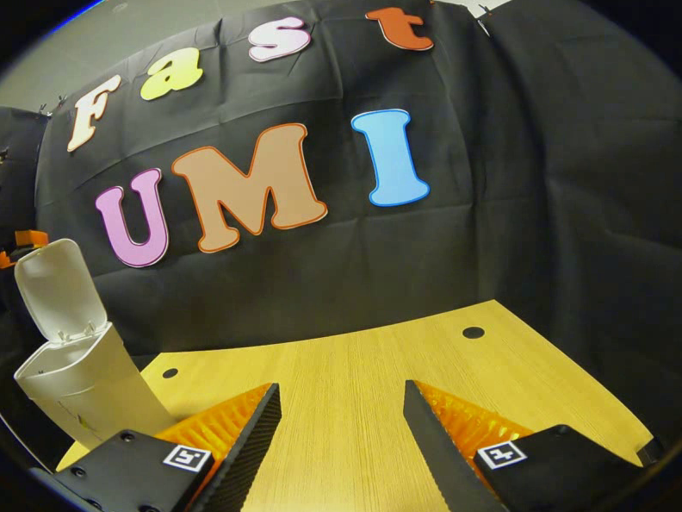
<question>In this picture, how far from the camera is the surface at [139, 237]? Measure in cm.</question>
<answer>69.5</answer>
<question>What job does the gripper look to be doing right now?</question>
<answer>None clear; the gripper is open and empty</answer>
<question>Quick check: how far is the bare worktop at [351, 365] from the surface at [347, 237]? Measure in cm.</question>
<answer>36.6</answer>
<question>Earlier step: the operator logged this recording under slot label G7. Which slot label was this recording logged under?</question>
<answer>It was logged under slot label G7.</answer>
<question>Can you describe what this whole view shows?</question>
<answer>An open gripper with orange, ribbed fingers is held over a light wooden table with nothing between its jaws. A white bin with its lid up stands on the left. Behind the table, a black cloth backdrop carries big colourful letters spelling "Fast UMI".</answer>
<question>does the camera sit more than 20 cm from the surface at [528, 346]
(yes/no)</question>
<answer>yes</answer>
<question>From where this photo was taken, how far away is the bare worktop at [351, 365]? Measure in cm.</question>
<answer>61.6</answer>
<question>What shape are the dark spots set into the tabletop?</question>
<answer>Round, like discs</answer>
